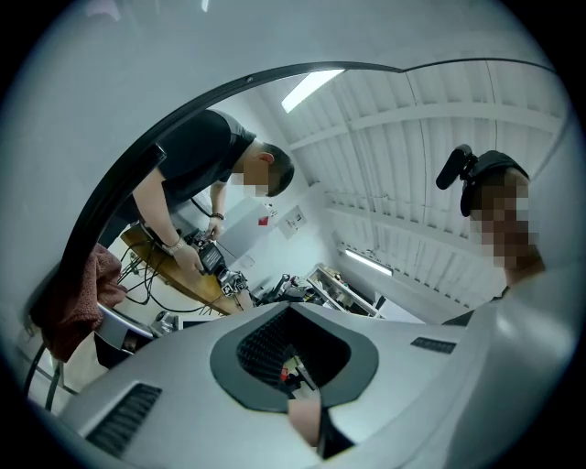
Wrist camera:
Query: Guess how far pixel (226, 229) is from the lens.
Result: 189.1 cm
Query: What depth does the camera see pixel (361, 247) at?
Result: 347.7 cm
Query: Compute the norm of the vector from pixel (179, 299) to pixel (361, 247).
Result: 390.5 cm
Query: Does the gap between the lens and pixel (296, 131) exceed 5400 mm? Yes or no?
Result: no
